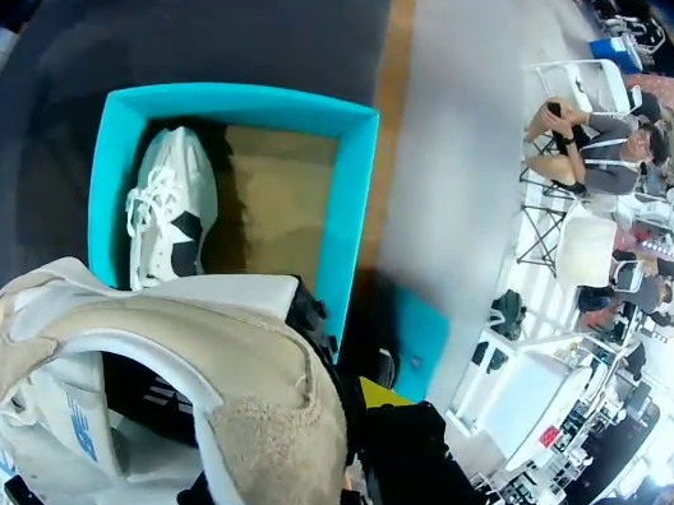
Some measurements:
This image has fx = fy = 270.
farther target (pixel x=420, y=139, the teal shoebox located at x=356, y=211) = pixel x=420, y=139
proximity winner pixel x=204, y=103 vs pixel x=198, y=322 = pixel x=198, y=322
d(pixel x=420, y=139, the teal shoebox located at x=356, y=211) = 34.2 in
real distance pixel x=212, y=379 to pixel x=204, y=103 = 11.8 in
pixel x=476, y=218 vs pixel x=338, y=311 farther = pixel x=476, y=218
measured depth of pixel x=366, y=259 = 50.1 in
